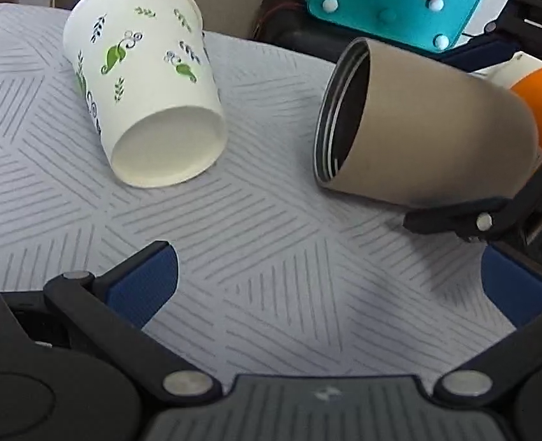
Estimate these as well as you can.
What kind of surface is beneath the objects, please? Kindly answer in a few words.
A grey, line-patterned surface
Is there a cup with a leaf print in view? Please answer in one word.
Yes
Could you tell me how far apart the tan cup at (421, 130) and the spot at (140, 279) really are? No need to be exact.
about 0.14 metres
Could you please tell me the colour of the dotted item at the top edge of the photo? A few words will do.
Teal with pale dots
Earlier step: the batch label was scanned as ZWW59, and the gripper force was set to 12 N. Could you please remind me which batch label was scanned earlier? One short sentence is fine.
The batch label scanned earlier was ZWW59.
Could you estimate how far the grey patterned tablecloth at (0, 188) is from the camera? No need to be exact.
about 0.18 metres
